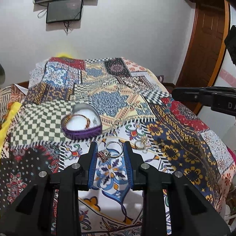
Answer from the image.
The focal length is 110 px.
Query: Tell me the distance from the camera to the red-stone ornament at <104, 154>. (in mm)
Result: 213
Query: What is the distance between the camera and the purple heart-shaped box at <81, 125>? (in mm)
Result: 257
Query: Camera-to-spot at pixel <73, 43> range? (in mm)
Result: 1049
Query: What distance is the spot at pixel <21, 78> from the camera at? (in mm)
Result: 1005
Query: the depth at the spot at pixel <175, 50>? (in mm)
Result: 1566
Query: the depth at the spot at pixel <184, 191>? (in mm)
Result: 50
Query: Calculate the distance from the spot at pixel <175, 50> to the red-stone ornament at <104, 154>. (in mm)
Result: 2164
